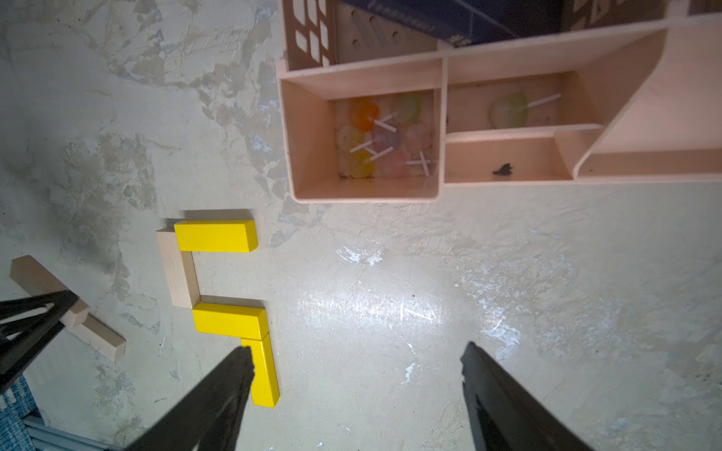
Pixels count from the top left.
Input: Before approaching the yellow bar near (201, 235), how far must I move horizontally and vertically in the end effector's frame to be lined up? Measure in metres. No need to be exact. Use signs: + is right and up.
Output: (-0.17, -0.05)
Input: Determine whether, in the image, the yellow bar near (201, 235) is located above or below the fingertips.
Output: above
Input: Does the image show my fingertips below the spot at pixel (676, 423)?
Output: no
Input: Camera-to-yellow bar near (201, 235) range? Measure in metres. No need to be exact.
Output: 0.27
